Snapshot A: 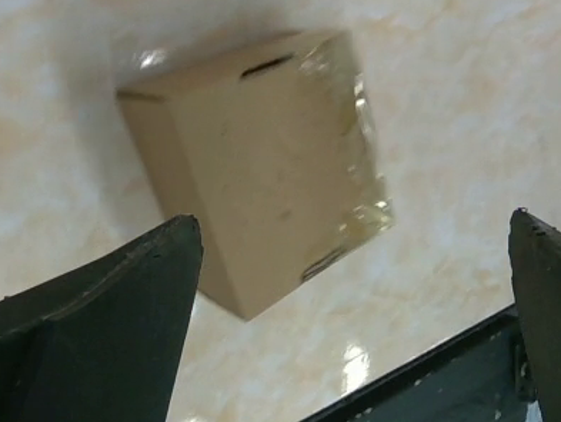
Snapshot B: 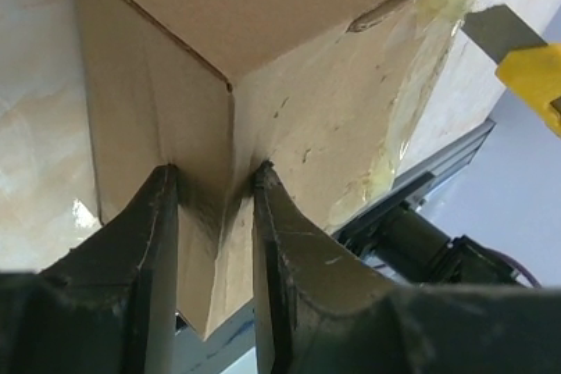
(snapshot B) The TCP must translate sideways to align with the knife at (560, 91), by 0.098 m to the right.
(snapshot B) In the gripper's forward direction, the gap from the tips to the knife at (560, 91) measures 0.023 m.
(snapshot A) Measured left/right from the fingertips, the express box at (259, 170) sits 0.043 m to the left.
